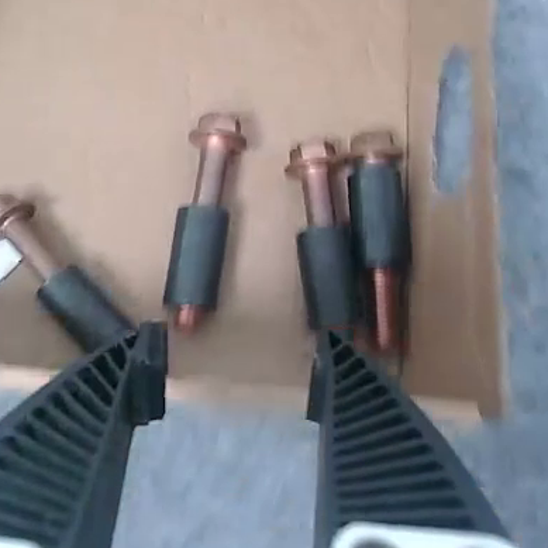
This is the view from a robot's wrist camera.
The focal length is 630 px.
Query: Which direction, left or right as seen by the camera, moves the copper flanged bolt at pixel column 4, row 217 horizontally farther from the short black cylindrical metal sleeve at pixel column 202, row 226?
Result: left
Query: If this camera image were flipped horizontally once, which side of the short black cylindrical metal sleeve at pixel column 202, row 226 would the copper flanged bolt at pixel column 4, row 217 be on: left or right?
Result: right
